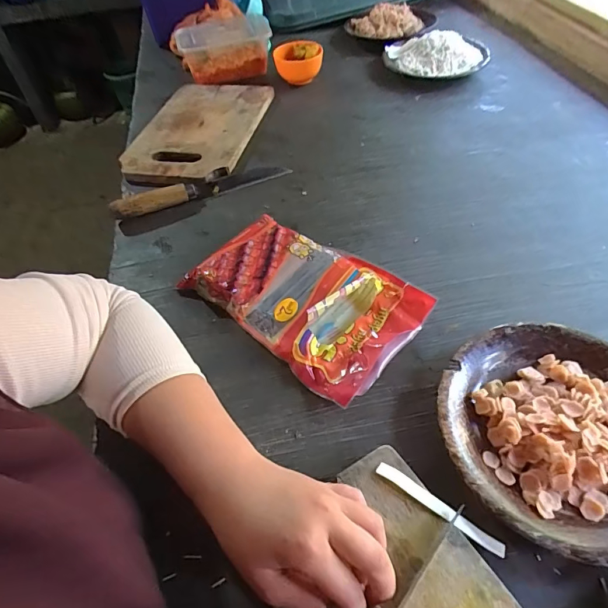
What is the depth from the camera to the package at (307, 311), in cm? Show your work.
Edge pixels: (233, 238), (392, 359)
Real size parallel to the image plane ≈ 20.8 cm
Size in pixels = √((392 - 233)² + (359 - 238)²) = 200 px
Focal length ≈ 420 px
Depth = focal length × real size / size in pixels = 420 × 20.8 / 200 = 43.7 cm
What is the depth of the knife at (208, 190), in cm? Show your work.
Edge pixels: (112, 211), (290, 169)
Real size parallel to the image plane ≈ 24.9 cm
Size in pixels = √((290 - 112)² + (211 - 169)²) = 183 px
Depth = focal length × real size / size in pixels = 420 × 24.9 / 183 = 57.1 cm
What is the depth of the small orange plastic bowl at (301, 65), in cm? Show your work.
Edge pixels: (272, 57), (323, 57)
Real size parallel to the image plane ≈ 9.2 cm
Size in pixels = 323 - 272 = 51 px
Depth = focal length × real size / size in pixels = 420 × 9.2 / 51 = 75.8 cm
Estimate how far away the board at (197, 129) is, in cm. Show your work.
Edge pixels: (122, 174), (272, 88)
Real size parallel to the image plane ≈ 28.1 cm
Size in pixels = √((272 - 122)² + (174 - 88)²) = 173 px
Depth = focal length × real size / size in pixels = 420 × 28.1 / 173 = 68.2 cm
